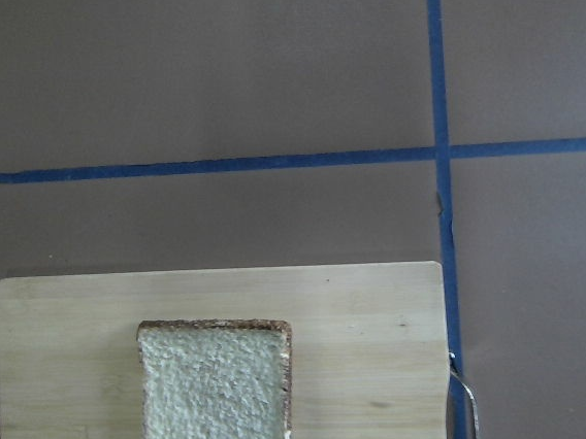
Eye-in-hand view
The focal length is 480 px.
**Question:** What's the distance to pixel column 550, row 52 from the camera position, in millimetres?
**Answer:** 351 millimetres

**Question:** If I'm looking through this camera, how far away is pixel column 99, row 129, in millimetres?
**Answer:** 376 millimetres

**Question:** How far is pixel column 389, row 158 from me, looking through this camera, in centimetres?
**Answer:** 35.8 centimetres

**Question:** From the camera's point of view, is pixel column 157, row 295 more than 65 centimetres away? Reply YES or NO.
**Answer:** NO

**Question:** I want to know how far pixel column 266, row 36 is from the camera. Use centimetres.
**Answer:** 36.7 centimetres

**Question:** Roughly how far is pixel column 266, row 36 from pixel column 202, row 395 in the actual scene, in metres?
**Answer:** 0.275 metres

